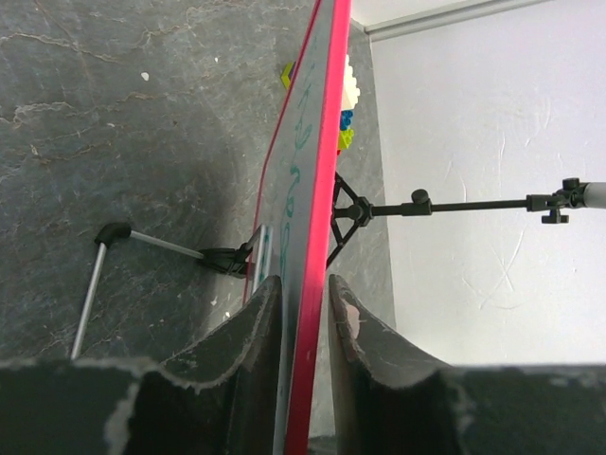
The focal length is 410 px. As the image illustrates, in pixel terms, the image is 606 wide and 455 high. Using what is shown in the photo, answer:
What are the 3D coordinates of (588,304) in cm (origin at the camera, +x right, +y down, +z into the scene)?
(57.0, 15.4, 80.1)

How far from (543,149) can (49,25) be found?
0.823m

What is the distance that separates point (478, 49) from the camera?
804 millimetres

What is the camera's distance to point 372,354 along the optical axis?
0.254ft

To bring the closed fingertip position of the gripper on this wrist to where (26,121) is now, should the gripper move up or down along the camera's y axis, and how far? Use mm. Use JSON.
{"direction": "up", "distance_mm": 81}

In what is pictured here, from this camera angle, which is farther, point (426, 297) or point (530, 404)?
point (426, 297)

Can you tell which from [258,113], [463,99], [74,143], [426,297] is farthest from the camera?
[426,297]

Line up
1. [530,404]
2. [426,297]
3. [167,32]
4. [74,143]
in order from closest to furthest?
[530,404], [74,143], [167,32], [426,297]

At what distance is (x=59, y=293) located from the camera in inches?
10.06

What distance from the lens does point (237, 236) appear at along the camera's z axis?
1.382 feet

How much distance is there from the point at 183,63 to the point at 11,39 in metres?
0.143

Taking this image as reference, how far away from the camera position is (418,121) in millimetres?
879

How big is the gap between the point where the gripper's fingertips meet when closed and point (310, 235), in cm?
2.7

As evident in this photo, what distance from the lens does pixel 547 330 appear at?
0.842 meters

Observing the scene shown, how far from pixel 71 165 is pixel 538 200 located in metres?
0.481

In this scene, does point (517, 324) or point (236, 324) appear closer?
point (236, 324)

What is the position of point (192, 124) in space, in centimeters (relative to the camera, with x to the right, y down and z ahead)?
(-9.8, -9.2, 36.6)

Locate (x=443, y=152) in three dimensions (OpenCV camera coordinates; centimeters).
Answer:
(30.0, -16.0, 86.7)

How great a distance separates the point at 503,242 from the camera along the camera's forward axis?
0.850 meters

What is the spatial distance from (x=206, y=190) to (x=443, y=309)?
720 millimetres

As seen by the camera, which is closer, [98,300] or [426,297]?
[98,300]

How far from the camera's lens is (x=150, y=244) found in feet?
1.052

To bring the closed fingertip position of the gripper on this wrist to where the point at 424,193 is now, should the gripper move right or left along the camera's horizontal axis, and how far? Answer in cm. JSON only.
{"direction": "right", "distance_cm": 15.8}

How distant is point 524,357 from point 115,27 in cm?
94.5

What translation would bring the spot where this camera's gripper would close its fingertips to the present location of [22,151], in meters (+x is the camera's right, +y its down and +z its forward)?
(-0.164, -0.063, 0.089)

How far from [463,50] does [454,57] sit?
0.019 meters

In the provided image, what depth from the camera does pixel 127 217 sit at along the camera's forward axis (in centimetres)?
30.3
